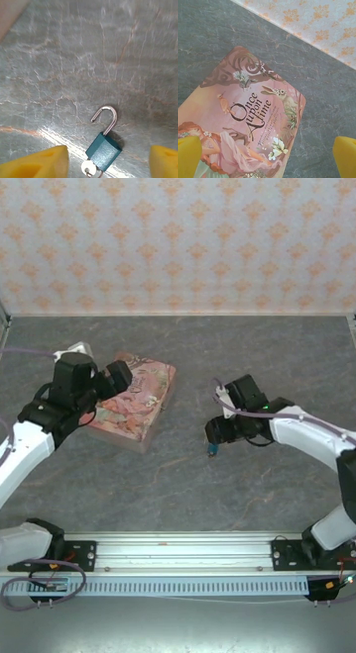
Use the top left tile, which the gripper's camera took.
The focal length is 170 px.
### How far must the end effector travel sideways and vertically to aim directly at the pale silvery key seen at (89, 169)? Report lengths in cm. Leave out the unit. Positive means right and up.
-1.8, -6.0

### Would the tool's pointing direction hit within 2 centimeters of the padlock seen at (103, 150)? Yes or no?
no

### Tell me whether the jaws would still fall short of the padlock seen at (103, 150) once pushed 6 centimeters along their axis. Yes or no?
no

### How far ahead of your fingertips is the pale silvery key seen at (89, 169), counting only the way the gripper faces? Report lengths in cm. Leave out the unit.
3.7

